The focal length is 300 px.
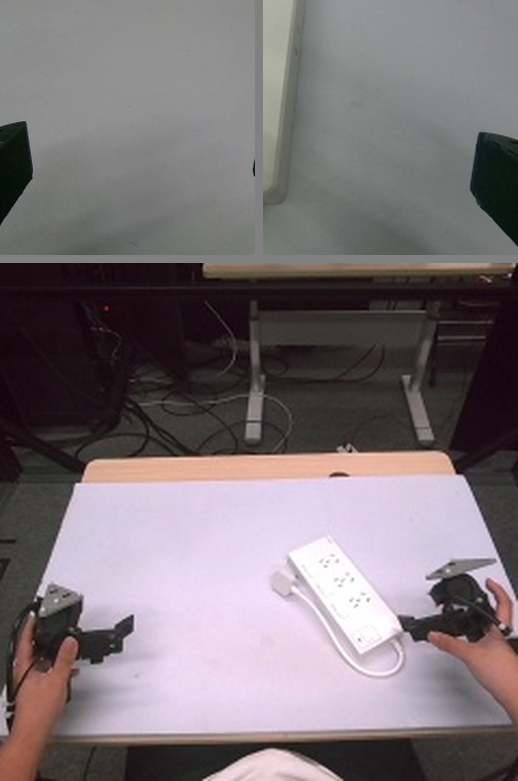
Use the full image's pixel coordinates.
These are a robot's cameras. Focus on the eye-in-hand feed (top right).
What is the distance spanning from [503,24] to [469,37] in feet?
0.08

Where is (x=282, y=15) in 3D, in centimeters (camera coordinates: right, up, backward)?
(-5.1, 5.3, -13.3)

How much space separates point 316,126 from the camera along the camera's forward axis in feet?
0.47

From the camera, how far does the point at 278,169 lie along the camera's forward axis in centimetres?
11.3

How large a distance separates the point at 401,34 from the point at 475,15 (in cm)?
4.7

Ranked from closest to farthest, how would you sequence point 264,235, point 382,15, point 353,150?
point 264,235
point 353,150
point 382,15

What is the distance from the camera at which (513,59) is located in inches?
7.09

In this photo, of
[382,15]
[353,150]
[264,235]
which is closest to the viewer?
[264,235]

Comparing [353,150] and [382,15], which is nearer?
[353,150]

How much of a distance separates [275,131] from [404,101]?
0.07m

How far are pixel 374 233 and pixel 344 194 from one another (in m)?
0.02

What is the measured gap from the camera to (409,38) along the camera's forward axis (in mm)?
172

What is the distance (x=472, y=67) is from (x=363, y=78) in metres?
0.06

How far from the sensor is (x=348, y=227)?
0.428ft

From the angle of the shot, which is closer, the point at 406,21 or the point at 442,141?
the point at 442,141

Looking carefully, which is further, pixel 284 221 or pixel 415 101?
pixel 415 101

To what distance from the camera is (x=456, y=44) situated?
0.578 ft

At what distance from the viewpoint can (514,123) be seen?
166mm

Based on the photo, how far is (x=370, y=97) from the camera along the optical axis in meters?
0.15

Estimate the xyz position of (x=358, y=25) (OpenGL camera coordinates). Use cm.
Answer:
(-1.8, 5.8, -16.9)

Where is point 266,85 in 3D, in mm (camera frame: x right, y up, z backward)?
(-53, 18, -120)

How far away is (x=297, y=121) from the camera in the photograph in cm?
14.2
